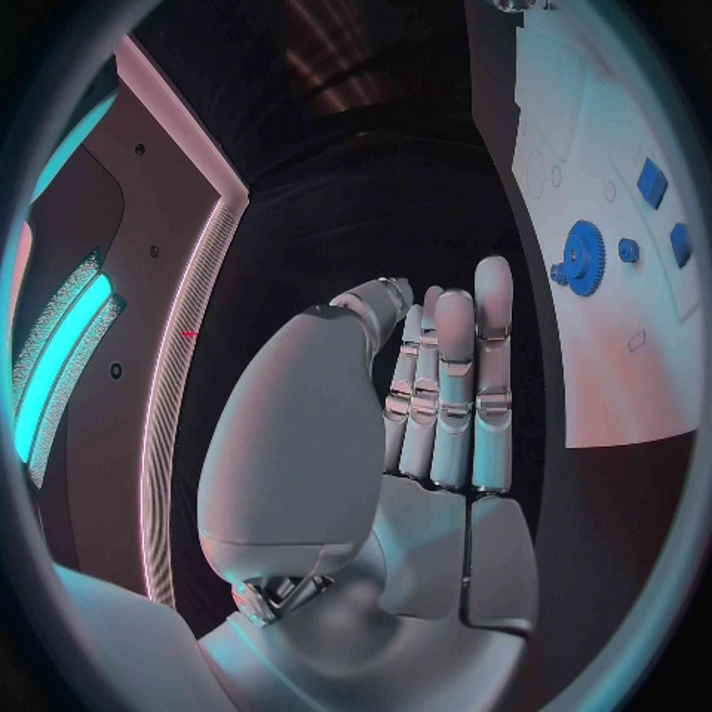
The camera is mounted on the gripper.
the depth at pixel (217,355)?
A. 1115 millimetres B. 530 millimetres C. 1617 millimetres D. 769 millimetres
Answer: A
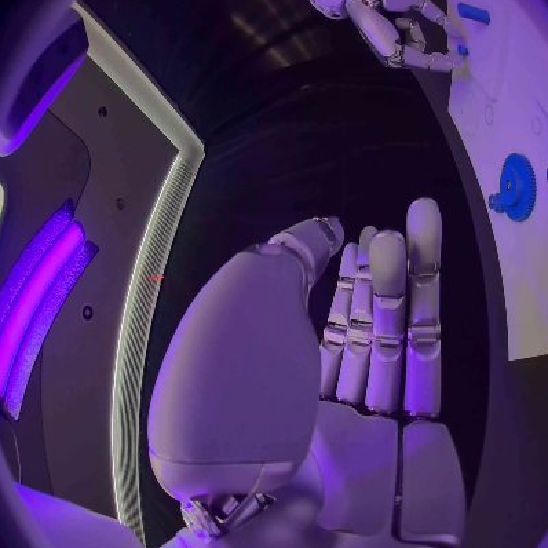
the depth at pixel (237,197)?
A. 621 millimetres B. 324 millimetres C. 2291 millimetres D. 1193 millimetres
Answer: D
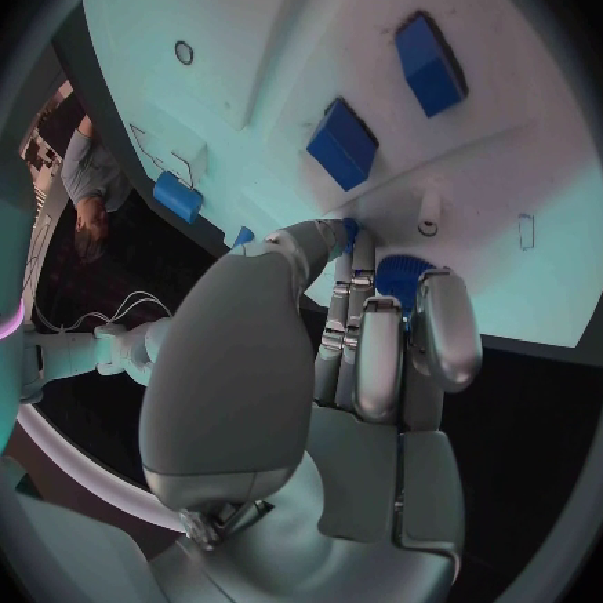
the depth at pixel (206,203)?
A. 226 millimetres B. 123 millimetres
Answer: A
